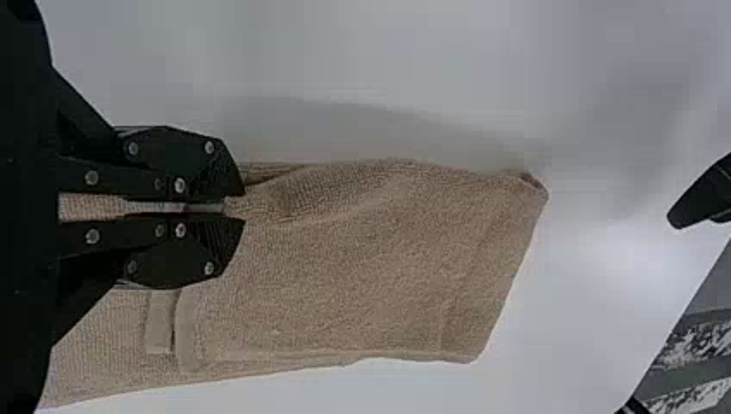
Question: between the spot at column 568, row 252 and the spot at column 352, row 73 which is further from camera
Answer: The spot at column 568, row 252

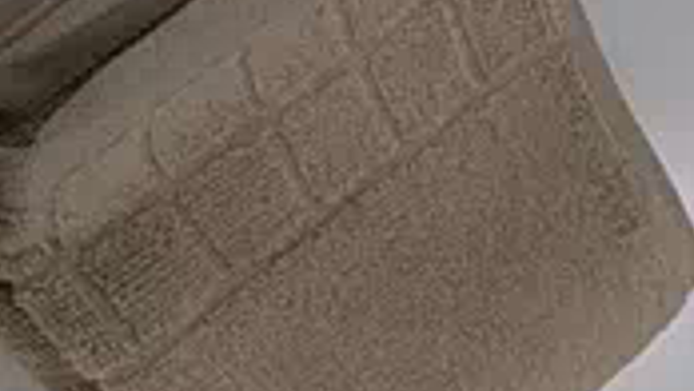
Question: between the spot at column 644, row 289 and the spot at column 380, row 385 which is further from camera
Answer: The spot at column 644, row 289

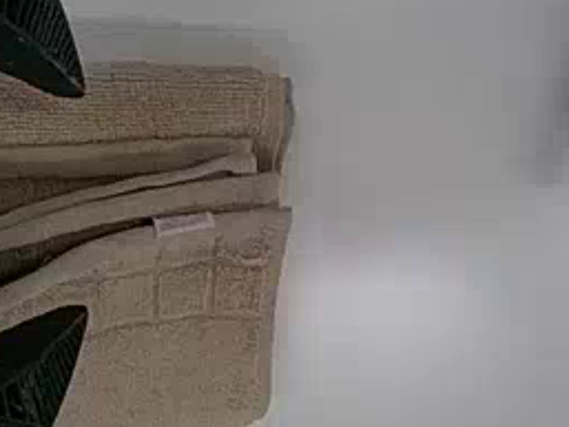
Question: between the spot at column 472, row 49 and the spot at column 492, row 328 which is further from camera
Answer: The spot at column 492, row 328

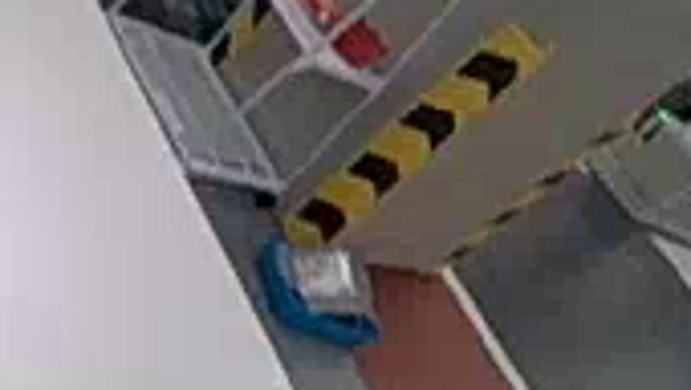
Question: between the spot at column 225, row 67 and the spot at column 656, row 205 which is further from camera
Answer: The spot at column 656, row 205

